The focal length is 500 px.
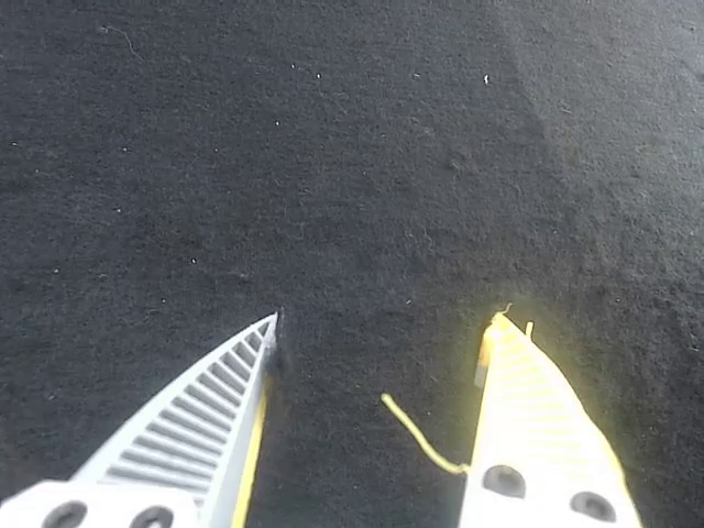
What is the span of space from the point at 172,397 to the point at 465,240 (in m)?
0.159

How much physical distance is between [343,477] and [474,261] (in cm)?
10.7

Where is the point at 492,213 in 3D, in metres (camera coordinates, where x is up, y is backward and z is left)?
(0.020, -0.236, -0.071)

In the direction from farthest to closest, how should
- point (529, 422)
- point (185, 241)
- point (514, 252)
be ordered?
1. point (514, 252)
2. point (185, 241)
3. point (529, 422)

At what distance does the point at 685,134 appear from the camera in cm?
30.9

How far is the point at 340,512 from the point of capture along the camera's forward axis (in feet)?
0.526

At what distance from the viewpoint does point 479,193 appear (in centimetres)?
23.9

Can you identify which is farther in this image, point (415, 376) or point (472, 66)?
point (472, 66)

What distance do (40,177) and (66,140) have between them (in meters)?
0.019

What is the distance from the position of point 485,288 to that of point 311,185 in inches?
3.43

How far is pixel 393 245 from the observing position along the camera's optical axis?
213 millimetres

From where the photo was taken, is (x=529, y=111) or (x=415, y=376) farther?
(x=529, y=111)

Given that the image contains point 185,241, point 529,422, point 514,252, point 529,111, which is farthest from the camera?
point 529,111

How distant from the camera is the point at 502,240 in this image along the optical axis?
230 mm

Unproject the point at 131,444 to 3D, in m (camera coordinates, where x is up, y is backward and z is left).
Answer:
(-0.032, -0.086, 0.036)

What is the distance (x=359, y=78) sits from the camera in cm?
25.3

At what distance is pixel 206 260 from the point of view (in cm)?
18.7

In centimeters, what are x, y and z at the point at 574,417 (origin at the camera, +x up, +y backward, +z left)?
(-3.0, -9.3, -4.3)

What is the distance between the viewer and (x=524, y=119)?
273 mm

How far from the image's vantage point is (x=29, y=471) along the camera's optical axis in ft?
0.471

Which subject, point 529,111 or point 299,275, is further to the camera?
point 529,111

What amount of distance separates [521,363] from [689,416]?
0.154m

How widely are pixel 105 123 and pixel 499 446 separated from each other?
0.189 m
